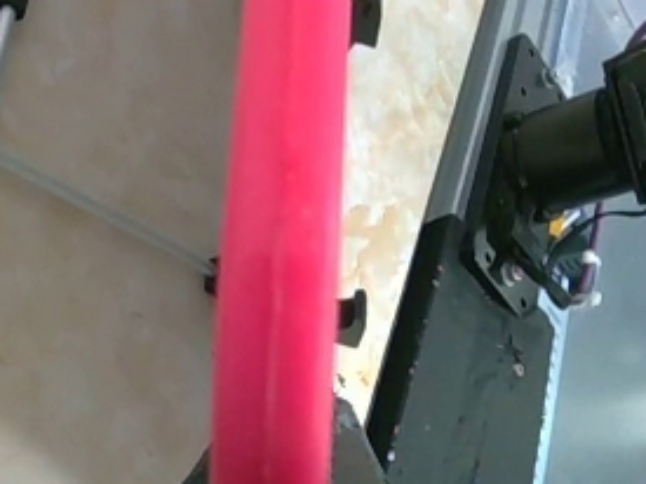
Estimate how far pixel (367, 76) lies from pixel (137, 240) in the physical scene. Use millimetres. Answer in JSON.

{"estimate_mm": 190}

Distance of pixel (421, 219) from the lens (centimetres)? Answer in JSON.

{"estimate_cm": 49.4}

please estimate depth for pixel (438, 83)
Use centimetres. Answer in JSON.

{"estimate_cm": 52.7}

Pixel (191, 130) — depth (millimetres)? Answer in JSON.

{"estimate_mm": 353}

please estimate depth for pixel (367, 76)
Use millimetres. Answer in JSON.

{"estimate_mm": 466}

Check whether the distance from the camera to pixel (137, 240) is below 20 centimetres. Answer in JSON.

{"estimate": false}

